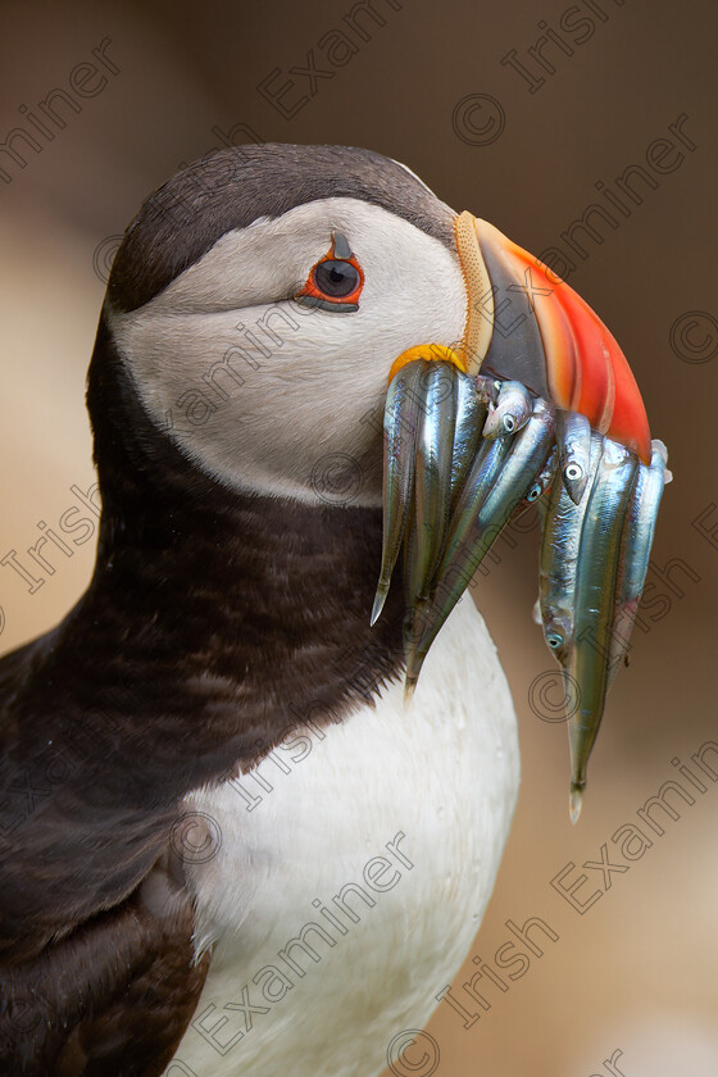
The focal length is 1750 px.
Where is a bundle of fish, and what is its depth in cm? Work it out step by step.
Position in the image: (487, 490)
Edges: (410, 363), (614, 675)
Size in pixels = √((614 - 410)² + (675 - 363)²) = 373 px
True size ≈ 5.9 cm
Depth = focal length × true size / size in pixels = 1750 × 5.9 / 373 = 27.7 cm
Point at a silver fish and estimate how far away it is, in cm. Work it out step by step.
Position in the image: (596, 603)
Edges: (573, 821), (612, 441)
Size in pixels = √((612 - 573)² + (821 - 441)²) = 382 px
True size ≈ 6.2 cm
Depth = focal length × true size / size in pixels = 1750 × 6.2 / 382 = 28.4 cm
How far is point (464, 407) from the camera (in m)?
0.275
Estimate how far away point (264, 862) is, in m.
0.286
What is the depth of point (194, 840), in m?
0.283
